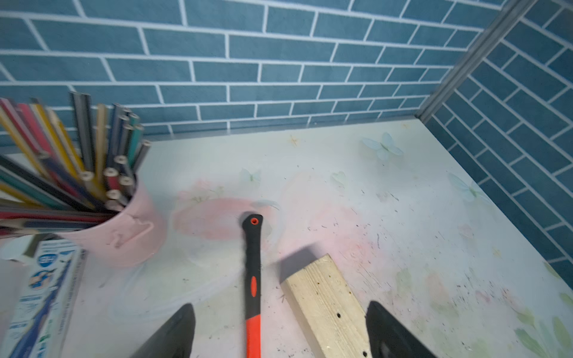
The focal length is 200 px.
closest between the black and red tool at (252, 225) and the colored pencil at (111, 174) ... colored pencil
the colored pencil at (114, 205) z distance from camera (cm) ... 20.5
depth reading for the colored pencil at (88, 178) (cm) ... 18.7
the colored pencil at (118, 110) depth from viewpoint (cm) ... 19.1
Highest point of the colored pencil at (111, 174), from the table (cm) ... 14.7
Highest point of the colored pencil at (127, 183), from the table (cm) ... 13.8
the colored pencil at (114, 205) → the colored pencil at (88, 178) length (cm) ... 3.2
